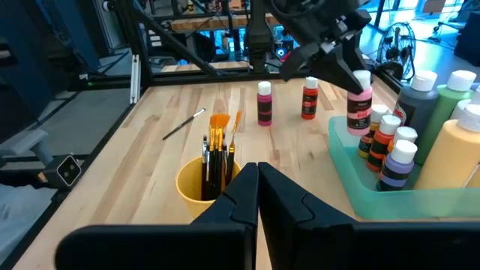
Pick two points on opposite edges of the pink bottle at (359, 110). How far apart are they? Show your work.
Actual size ≈ 9.8 cm
Endpoints: (358, 135), (361, 70)
Apparent size = √((361 - 358)² + (135 - 70)²) = 65 px
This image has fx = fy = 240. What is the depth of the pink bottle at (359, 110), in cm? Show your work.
Distance = focal length × actual size / apparent size = 240 × 9.8 / 65 = 36.2 cm
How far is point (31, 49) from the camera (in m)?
2.375
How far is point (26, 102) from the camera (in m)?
2.240
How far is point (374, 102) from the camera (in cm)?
61.2
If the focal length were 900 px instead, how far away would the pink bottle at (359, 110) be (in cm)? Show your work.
Distance = focal length × actual size / apparent size = 900 × 9.8 / 65 = 135.7 cm
